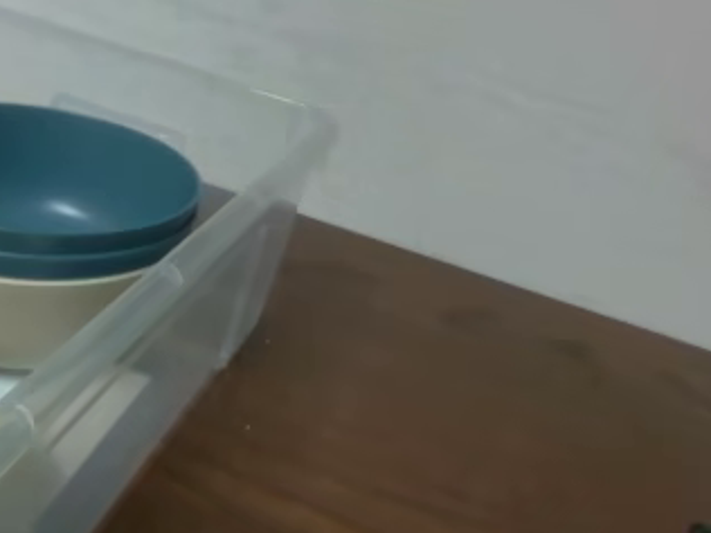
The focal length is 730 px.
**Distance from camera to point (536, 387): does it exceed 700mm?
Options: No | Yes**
No

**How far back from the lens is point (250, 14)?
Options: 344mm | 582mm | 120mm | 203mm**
582mm

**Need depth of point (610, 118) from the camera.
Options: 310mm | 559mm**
559mm

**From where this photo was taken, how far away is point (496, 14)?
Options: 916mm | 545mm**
545mm

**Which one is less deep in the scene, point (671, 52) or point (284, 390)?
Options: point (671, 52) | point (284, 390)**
point (284, 390)

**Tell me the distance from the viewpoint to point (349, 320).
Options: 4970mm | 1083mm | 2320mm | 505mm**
505mm

